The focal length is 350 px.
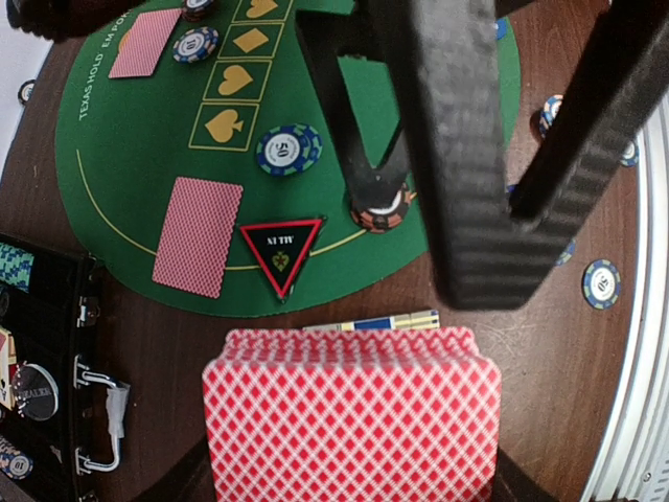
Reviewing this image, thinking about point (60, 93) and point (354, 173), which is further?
point (60, 93)

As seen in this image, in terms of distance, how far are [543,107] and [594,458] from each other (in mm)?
310

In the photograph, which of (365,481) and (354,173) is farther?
(354,173)

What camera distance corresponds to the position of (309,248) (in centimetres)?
24.5

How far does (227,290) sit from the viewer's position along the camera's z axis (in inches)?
10.03

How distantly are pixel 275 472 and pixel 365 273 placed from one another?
0.614 feet

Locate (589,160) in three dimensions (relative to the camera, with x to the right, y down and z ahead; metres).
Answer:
(0.033, -0.014, 0.038)

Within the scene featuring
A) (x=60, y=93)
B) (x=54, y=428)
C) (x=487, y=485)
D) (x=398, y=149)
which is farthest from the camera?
(x=60, y=93)

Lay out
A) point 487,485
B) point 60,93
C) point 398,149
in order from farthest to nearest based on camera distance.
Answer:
point 60,93
point 398,149
point 487,485

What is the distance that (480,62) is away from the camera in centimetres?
3.0

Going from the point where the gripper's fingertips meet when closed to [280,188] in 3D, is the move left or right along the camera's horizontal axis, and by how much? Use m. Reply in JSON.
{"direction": "left", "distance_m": 0.048}

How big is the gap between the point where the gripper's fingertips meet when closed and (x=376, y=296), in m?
0.159

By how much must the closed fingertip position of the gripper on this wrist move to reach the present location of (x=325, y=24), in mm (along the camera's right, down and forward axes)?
(-8, -139, 15)

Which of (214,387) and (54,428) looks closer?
(214,387)

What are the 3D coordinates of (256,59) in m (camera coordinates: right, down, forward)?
(-0.076, -0.177, 0.267)

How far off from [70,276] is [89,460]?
0.175m

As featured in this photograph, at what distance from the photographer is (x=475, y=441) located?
63mm

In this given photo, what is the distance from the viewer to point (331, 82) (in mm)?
115

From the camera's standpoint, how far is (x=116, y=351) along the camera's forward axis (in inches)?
10.32

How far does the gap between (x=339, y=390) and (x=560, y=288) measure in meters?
0.240

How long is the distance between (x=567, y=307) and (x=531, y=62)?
0.216 metres

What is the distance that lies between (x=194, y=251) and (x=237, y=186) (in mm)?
60

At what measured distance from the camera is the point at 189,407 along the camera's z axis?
9.97 inches

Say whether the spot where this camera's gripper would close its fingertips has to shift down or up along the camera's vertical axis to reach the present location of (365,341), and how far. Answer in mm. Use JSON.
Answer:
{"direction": "up", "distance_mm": 35}

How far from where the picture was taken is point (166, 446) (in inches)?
9.94

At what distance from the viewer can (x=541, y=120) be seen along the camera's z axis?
237mm

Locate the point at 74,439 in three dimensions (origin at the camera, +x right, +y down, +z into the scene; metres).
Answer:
(-0.247, 0.164, 0.230)
